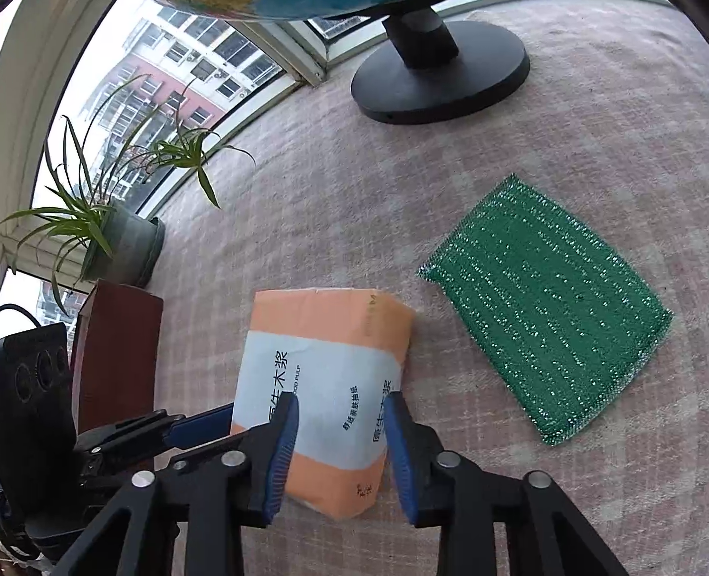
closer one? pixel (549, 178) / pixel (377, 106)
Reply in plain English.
Between pixel (549, 178) and pixel (377, 106), the one closer to the camera is pixel (549, 178).

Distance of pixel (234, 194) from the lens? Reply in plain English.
From the viewpoint of this photo, pixel (234, 194) is 32.9 cm away.

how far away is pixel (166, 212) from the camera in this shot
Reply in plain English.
The estimated depth of pixel (166, 212) from the camera is 47.7 cm.

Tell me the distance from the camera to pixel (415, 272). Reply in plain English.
From the lens, pixel (415, 272) is about 17.4 cm away.

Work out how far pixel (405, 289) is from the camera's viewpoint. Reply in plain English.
The camera's distance to pixel (405, 289) comes out to 17.4 cm.

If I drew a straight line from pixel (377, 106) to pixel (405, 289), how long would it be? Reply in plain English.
Pixel (377, 106) and pixel (405, 289) sit about 16.1 cm from each other.

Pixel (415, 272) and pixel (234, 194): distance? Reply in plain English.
The real-world distance between pixel (415, 272) and pixel (234, 194) is approximately 25.3 cm.

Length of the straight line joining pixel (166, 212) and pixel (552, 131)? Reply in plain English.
The segment joining pixel (166, 212) and pixel (552, 131) has a length of 57.3 cm.

